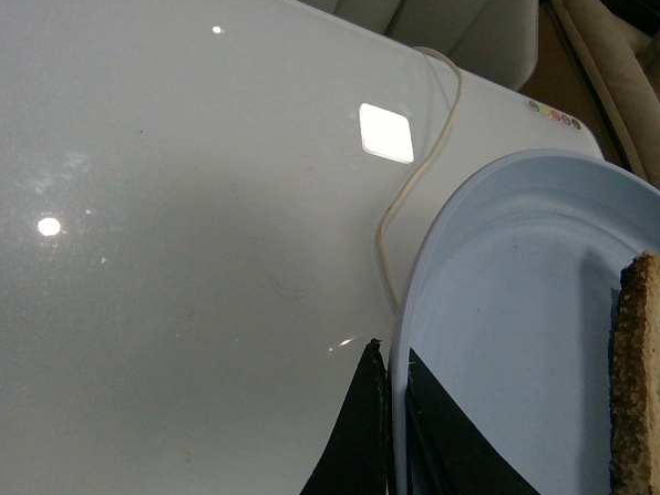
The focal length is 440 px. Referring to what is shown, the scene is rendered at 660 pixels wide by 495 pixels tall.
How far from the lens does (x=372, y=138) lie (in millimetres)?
512

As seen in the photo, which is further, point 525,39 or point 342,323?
point 525,39

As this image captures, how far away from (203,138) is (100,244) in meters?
0.138

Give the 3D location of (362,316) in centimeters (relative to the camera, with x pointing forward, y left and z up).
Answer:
(39.7, -2.9, -6.2)

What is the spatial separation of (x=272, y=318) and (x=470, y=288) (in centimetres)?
24.6

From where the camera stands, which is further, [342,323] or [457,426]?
[342,323]

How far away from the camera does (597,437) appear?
12.7 centimetres

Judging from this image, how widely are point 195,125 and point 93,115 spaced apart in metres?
0.084

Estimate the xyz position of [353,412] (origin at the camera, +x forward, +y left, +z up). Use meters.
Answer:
(0.074, -0.004, -0.028)

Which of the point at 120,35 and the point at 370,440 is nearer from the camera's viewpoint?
the point at 370,440

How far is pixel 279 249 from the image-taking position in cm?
38.9

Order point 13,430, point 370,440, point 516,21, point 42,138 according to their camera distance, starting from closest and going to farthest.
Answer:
point 370,440
point 13,430
point 42,138
point 516,21

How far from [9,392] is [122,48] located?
1.019ft

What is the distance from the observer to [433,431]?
71mm

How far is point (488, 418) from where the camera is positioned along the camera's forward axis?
116 mm

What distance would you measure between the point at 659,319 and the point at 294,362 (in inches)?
10.07

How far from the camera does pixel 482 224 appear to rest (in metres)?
0.137

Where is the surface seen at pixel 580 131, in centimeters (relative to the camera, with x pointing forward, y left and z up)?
(78.8, -45.3, 21.0)

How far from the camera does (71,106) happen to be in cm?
36.4

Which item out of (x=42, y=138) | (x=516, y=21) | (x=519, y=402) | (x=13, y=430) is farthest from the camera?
(x=516, y=21)

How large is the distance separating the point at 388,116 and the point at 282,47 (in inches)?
5.85

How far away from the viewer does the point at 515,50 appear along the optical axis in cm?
75.2

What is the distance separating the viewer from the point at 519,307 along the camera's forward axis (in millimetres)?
138
